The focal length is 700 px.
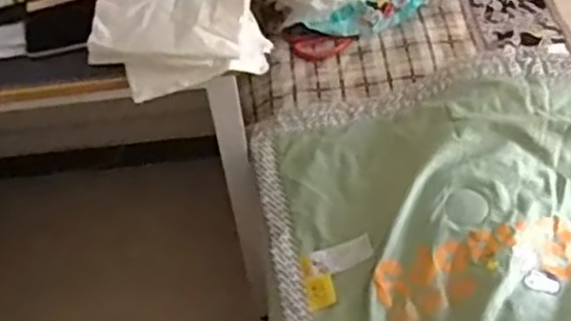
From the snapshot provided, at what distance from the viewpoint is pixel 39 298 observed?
5.309 feet

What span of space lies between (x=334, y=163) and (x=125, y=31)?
32.7cm

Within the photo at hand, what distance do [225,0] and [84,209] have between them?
95.7 centimetres

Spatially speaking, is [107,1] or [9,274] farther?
[9,274]

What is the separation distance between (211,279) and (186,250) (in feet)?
0.317

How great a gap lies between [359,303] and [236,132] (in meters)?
0.325

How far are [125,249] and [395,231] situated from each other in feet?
3.304

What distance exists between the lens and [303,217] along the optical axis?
0.954 m

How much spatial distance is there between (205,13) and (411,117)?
1.057 feet

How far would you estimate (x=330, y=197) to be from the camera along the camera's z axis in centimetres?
95.6

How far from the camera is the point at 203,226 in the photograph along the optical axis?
5.802 ft

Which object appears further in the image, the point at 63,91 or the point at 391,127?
the point at 391,127

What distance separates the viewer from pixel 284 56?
3.899 ft

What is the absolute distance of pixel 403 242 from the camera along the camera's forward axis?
87.0 centimetres

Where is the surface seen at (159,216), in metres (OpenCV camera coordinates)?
(-0.311, 0.140, 1.752)

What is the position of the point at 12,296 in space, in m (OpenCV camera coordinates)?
(-0.606, 0.305, 1.590)

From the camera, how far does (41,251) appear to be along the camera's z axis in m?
1.644

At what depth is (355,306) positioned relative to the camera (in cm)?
85.5

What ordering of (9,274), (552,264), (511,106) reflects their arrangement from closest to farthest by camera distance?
(552,264), (511,106), (9,274)

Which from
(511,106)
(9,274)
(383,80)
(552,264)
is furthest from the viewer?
(9,274)

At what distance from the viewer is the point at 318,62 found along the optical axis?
3.857ft

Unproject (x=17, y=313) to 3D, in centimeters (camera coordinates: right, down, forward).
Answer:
(-59.3, 34.2, 158.3)

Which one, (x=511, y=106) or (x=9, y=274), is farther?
(x=9, y=274)
